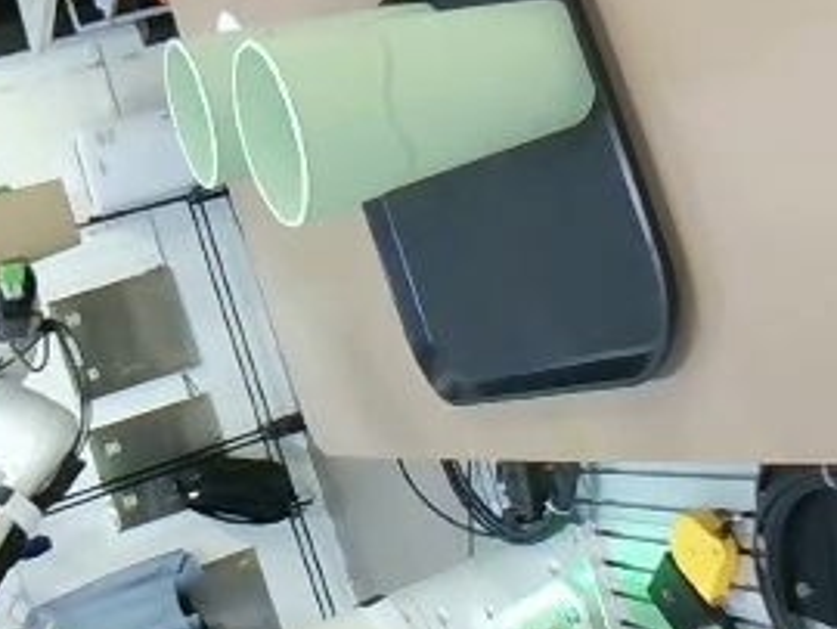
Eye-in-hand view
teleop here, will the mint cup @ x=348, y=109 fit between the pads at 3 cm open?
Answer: no
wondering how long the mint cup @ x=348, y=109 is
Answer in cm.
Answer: 16.7 cm
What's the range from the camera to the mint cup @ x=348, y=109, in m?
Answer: 0.469 m
